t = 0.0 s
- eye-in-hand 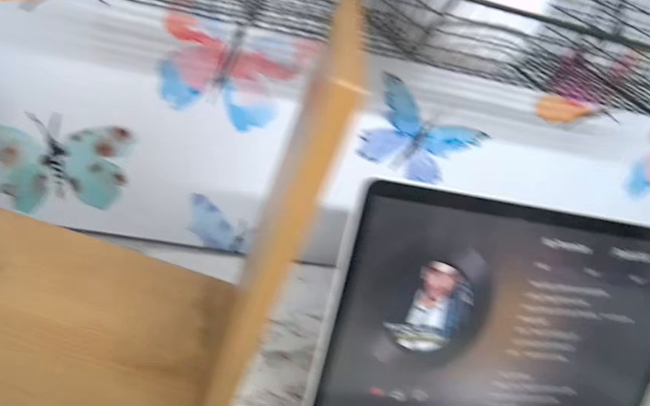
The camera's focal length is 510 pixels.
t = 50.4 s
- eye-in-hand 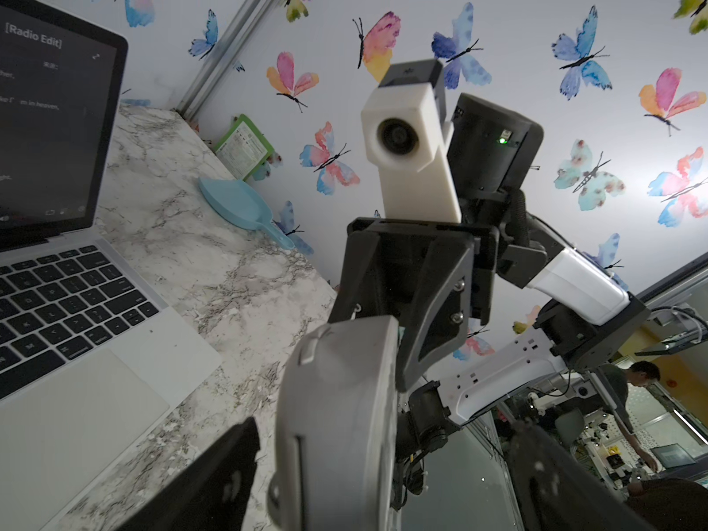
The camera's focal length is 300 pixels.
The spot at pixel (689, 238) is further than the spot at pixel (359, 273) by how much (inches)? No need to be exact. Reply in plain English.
The gap is 17 in.

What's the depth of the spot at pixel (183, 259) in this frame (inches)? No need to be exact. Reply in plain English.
The camera is 19 in from the spot at pixel (183, 259).

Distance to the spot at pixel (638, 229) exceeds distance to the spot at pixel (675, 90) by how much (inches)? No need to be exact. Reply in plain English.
About 3 in further away.

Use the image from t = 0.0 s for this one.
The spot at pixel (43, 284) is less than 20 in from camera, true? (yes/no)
yes

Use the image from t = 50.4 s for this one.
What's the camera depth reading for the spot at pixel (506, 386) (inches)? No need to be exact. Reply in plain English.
I'd estimate 17 in.

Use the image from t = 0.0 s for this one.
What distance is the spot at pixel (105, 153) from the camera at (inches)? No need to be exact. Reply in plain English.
It's roughly 19 in from the lens.

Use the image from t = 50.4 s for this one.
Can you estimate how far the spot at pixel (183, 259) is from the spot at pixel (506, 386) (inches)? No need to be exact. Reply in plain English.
It comes to 21 in.

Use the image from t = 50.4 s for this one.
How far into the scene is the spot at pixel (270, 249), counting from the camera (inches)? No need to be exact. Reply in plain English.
Maybe 26 in.

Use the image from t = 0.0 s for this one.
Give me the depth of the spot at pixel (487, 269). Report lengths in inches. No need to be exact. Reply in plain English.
15 in, roughly.

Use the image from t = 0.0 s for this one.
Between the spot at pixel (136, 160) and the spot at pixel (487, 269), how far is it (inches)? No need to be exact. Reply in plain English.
Roughly 13 in.

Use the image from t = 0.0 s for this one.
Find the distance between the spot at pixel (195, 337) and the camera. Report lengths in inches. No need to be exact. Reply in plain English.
It's roughly 13 in from the lens.

